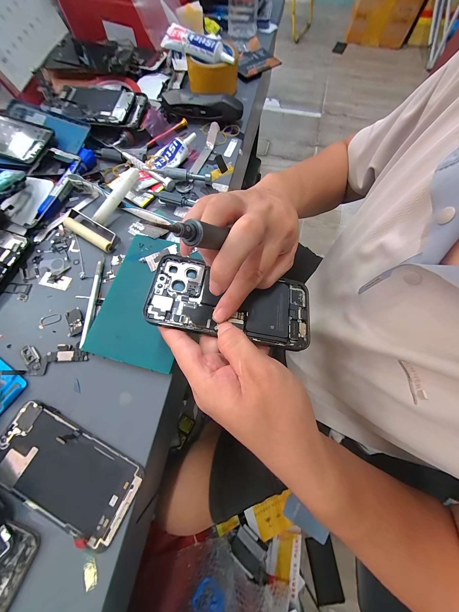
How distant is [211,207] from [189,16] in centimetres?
62.5

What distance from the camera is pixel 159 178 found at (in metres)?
0.342

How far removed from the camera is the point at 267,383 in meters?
0.151

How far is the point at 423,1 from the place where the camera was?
1526 millimetres

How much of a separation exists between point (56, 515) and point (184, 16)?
0.845 meters

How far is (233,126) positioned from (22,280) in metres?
0.425

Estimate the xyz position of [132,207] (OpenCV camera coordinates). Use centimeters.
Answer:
(-14.6, -14.9, 32.5)

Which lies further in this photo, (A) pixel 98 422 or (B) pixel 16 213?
(B) pixel 16 213

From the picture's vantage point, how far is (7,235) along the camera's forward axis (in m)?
0.307

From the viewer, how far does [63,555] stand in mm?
199

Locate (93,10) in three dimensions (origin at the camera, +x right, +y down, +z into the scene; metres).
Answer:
(-0.289, -0.626, 0.458)

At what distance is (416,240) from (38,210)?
1.546 feet

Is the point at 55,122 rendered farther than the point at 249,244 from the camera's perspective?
Yes

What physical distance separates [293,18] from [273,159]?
122.9 centimetres

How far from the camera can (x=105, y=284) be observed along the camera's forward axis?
0.294 m

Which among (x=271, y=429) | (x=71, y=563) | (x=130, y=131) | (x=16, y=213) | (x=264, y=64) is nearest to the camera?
(x=271, y=429)

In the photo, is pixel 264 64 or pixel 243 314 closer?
pixel 243 314

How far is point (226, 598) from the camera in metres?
0.493

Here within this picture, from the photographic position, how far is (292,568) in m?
0.707

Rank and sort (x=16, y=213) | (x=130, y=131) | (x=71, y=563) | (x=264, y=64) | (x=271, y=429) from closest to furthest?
1. (x=271, y=429)
2. (x=71, y=563)
3. (x=16, y=213)
4. (x=130, y=131)
5. (x=264, y=64)

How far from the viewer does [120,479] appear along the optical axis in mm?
218

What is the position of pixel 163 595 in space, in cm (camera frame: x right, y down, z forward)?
(-15.5, 67.8, 50.5)

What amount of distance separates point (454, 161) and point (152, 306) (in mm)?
262
